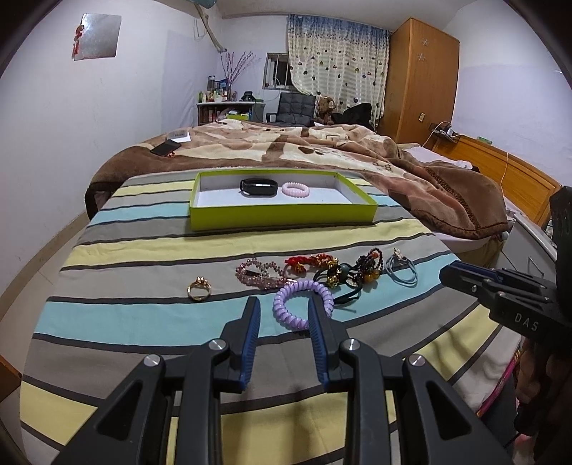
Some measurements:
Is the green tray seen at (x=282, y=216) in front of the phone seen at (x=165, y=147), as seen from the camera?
yes
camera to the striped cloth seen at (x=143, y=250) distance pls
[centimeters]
22.4 centimeters
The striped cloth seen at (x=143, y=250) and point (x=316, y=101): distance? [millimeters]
2680 millimeters
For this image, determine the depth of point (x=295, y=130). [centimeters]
128.9 centimeters
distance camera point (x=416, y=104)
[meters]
1.432 meters
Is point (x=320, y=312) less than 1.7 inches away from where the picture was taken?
no
